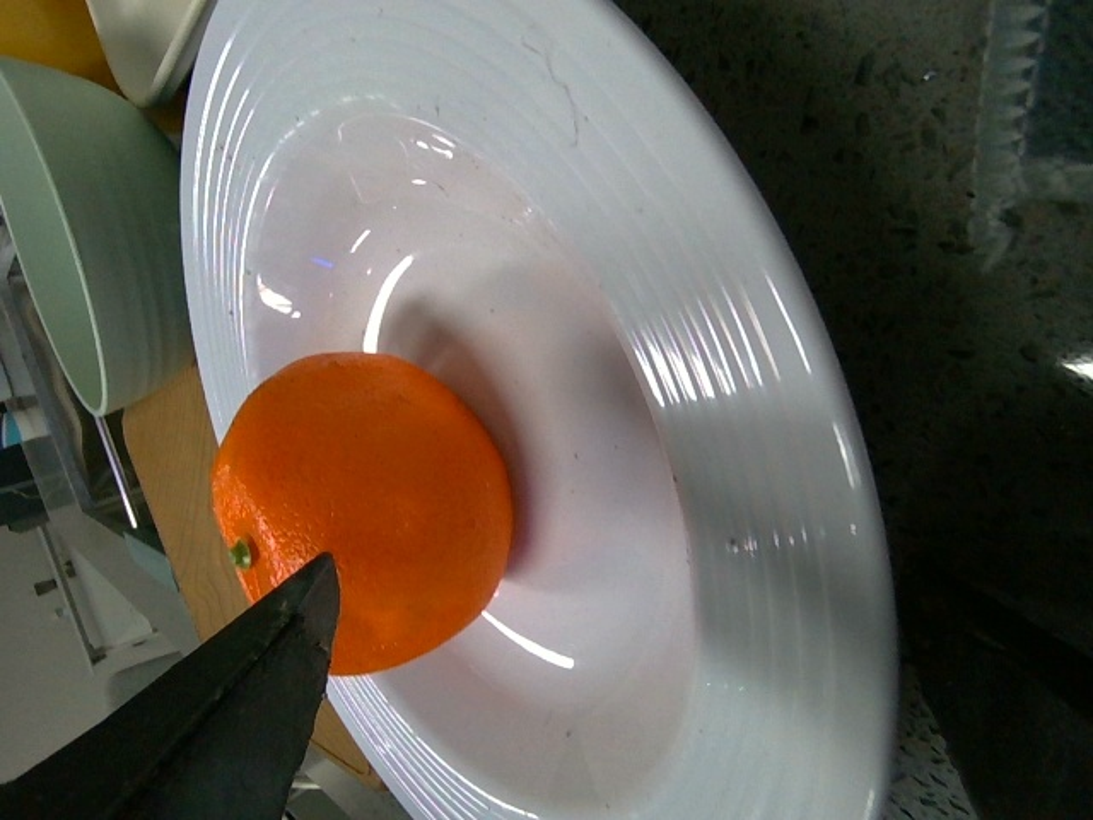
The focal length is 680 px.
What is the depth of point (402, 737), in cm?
19.9
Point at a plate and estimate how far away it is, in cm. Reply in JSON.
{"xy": [484, 192], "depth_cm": 13.0}
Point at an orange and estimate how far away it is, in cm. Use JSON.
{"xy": [354, 460], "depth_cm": 13.8}
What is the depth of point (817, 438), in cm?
7.3
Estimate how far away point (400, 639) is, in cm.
14.7
